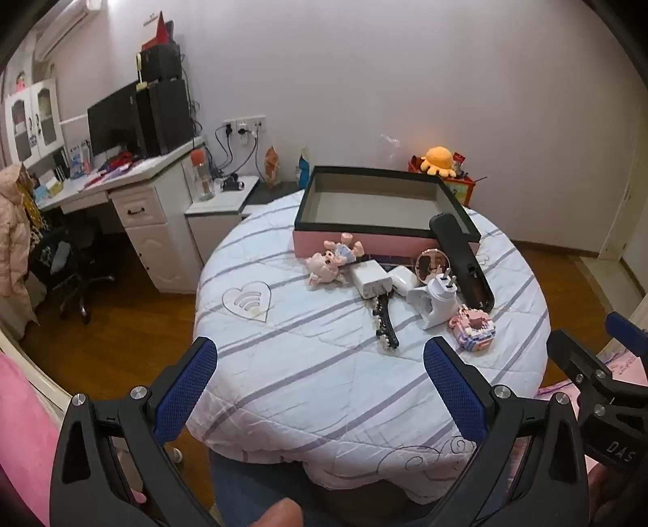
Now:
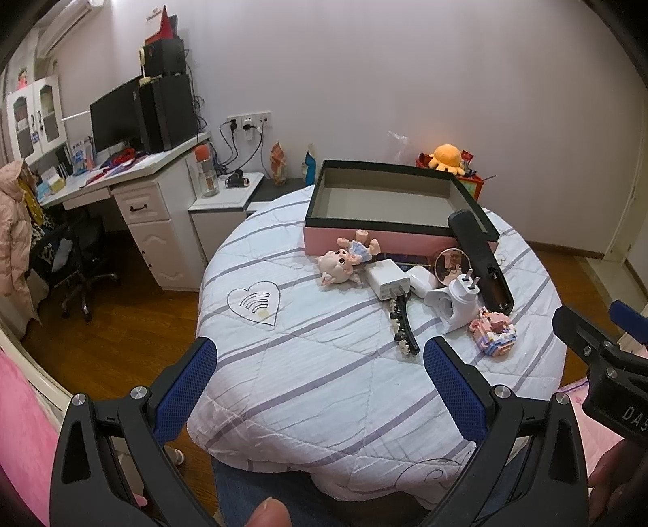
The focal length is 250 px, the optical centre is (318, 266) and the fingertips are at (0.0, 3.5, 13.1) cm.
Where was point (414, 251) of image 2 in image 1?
[397, 252]
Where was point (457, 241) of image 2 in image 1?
[438, 243]
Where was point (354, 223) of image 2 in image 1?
[341, 226]
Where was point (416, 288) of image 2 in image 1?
[398, 287]
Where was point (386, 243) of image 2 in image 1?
[371, 245]
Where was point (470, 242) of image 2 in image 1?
[451, 243]
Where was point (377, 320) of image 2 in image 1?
[360, 317]
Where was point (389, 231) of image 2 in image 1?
[374, 234]
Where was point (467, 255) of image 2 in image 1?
[447, 256]
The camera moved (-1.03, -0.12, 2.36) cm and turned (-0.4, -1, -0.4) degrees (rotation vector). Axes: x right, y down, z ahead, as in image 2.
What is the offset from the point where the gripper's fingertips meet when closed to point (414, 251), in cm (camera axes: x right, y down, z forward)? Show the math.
Same point in image 1: (397, 252)
Lens distortion: too large to triangulate
Estimated depth ≈ 32.7 cm
Right of the camera ≈ 13.2 cm
Down from the camera ≈ -2.2 cm
From the fingertips = (right, down, depth) − fingertips = (13.2, -2.2, 32.7) − (0.0, 3.5, 13.1) = (13.2, -5.7, 19.6) cm
Is that point where the fingertips would close? no
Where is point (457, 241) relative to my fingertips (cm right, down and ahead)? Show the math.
Same point in image 1: (438, 243)
Lens distortion: too large to triangulate
Estimated depth ≈ 30.5 cm
Right of the camera ≈ 19.2 cm
Down from the camera ≈ -3.4 cm
From the fingertips = (right, down, depth) − fingertips = (19.2, -3.4, 30.5) − (0.0, 3.5, 13.1) = (19.2, -6.9, 17.4) cm
Is that point where the fingertips would close? no
